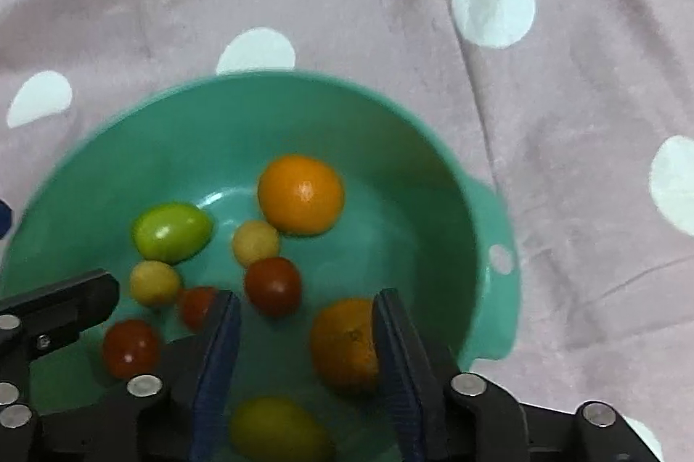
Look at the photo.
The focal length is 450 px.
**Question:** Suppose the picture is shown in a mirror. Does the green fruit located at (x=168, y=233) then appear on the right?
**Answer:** Yes

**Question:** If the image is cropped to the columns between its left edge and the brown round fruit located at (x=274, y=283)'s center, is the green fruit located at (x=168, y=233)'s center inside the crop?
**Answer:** Yes

